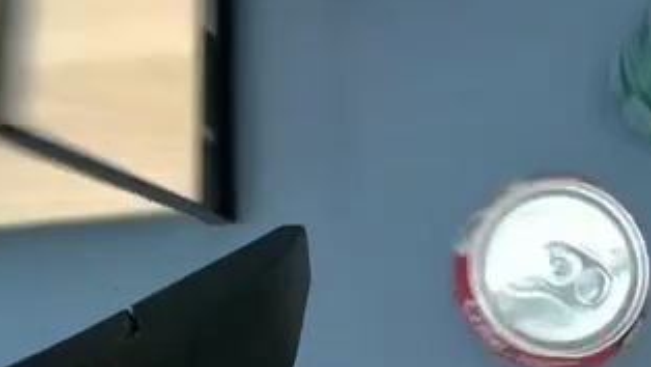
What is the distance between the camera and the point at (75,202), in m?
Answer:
About 0.310 meters from the camera.
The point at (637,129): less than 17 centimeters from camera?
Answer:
No
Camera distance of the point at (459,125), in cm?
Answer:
33.4 centimeters from the camera.
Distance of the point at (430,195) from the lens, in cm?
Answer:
Around 33.0 centimeters.
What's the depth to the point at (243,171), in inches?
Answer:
Its depth is about 13.8 inches.
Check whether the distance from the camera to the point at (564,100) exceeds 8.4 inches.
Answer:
Yes
